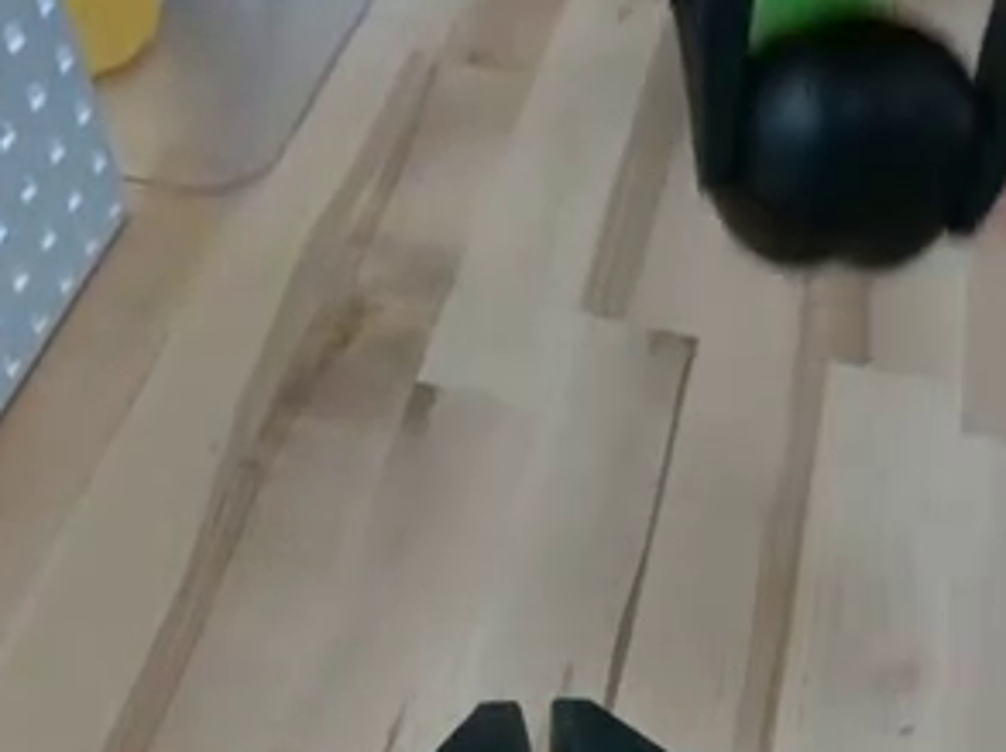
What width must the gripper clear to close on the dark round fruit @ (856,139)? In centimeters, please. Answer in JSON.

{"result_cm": 4.5}

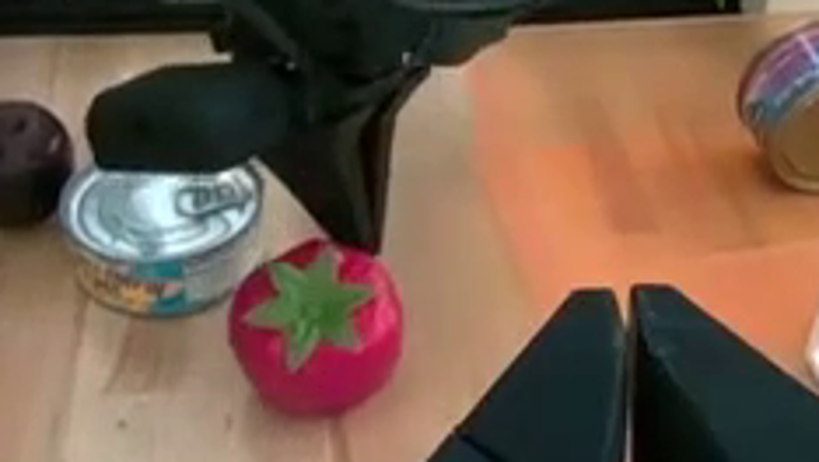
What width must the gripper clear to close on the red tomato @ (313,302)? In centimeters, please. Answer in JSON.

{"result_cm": 6.3}

